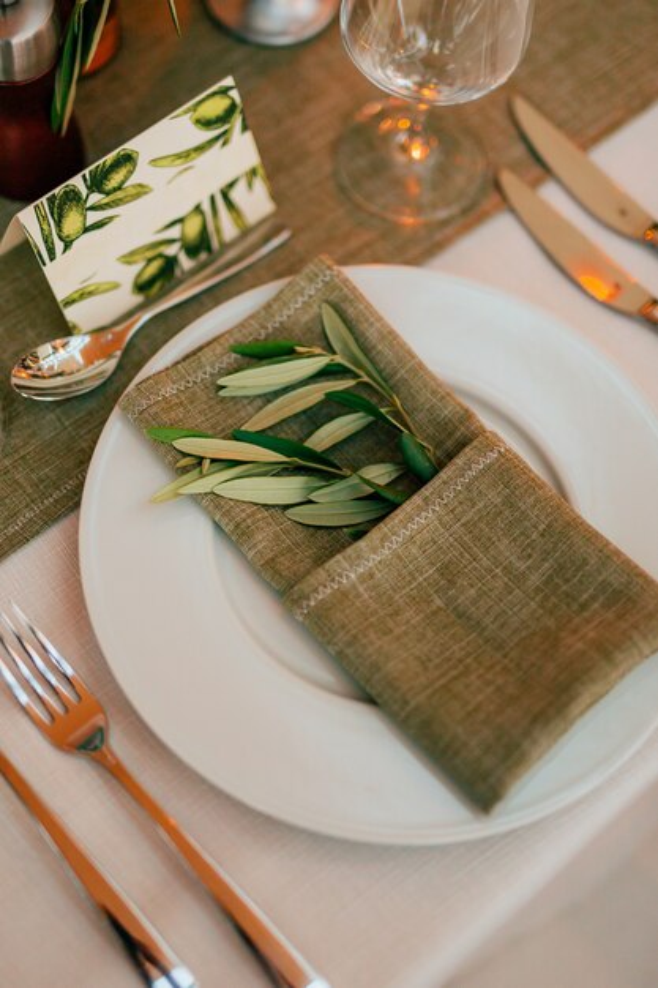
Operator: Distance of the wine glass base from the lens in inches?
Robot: 31.2 in.
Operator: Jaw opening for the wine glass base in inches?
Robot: 3.1 in.
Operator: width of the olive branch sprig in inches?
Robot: 3.1 in.
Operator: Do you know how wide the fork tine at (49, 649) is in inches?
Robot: 0.2 in.
